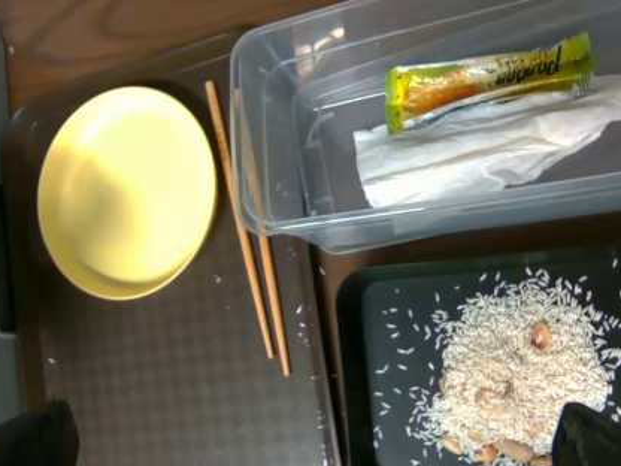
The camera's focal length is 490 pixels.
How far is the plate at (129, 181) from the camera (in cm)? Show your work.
Physical size ~ 18.6 cm
Edge pixels: (126, 87), (126, 299)
Size in the image = 299 - 87 = 212 px
Distance from the camera = focal length * physical size / size in the image = 490 * 18.6 / 212 = 43.0 cm
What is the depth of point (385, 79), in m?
0.356
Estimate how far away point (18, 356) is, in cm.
46.0
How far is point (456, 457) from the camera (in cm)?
34.5
